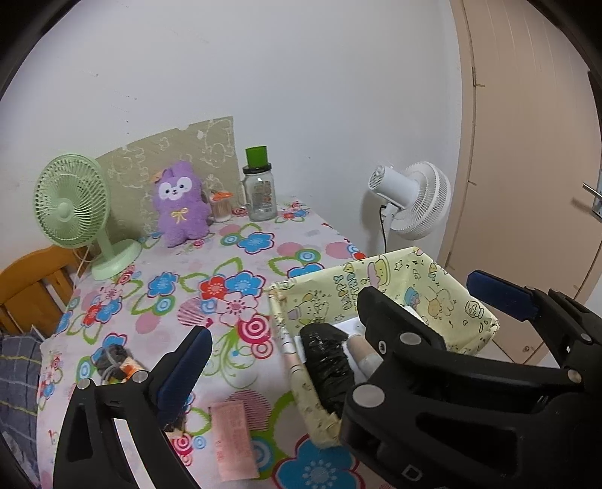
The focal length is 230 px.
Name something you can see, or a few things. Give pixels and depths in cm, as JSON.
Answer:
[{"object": "pink pack", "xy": [233, 436], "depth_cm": 18.1}]

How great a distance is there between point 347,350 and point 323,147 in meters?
0.65

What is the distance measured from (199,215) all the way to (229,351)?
0.38 m

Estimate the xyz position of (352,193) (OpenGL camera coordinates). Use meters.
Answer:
(0.187, 0.264, -0.838)

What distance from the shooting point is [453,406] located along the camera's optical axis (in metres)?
0.04

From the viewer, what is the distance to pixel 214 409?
0.686 ft

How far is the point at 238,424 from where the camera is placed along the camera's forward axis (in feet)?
0.64

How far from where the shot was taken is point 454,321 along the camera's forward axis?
0.22 m

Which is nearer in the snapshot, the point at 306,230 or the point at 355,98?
the point at 306,230

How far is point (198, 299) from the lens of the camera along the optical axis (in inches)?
14.39

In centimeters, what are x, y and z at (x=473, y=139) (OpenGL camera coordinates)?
(82.1, 59.4, -76.9)

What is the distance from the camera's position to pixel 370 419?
0.142ft

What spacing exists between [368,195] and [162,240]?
75.2 cm

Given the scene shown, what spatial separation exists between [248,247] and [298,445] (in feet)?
1.30

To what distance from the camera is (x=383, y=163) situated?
32.21 inches

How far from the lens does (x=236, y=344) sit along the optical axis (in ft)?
0.96

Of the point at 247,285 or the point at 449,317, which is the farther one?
the point at 247,285

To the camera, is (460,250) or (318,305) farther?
(460,250)
